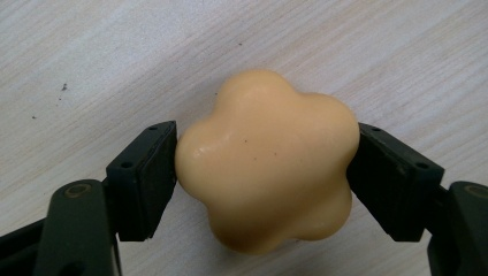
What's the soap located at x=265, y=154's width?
Maybe 55 millimeters.
